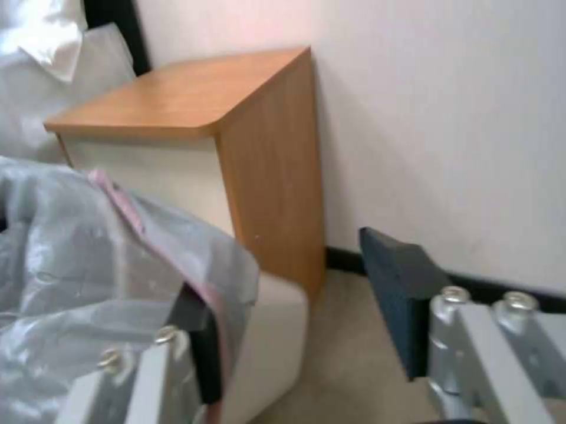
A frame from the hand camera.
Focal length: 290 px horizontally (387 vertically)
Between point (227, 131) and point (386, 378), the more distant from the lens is point (386, 378).
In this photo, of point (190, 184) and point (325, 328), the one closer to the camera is point (190, 184).
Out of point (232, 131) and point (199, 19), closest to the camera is point (232, 131).
